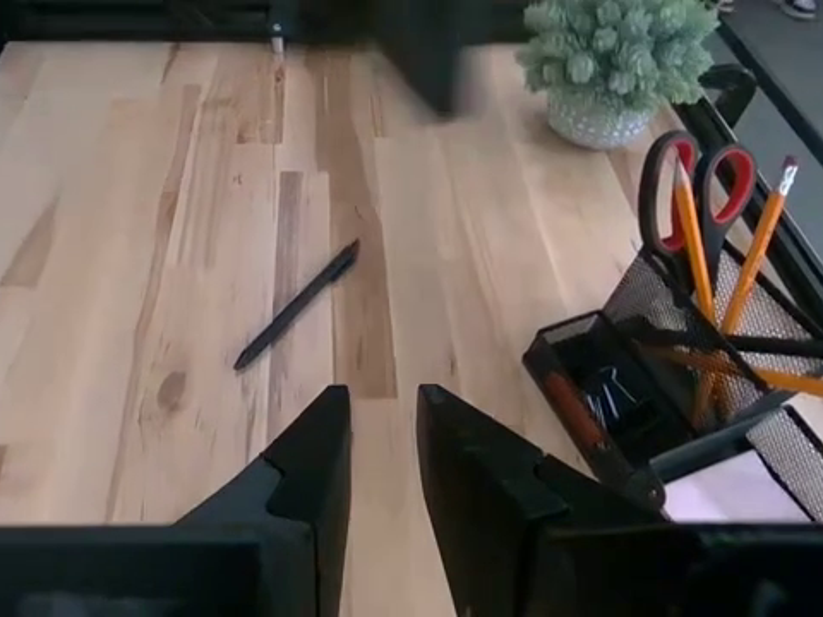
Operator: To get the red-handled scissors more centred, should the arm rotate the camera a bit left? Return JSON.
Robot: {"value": "no"}
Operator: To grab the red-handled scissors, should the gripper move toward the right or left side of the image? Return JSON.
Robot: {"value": "right"}
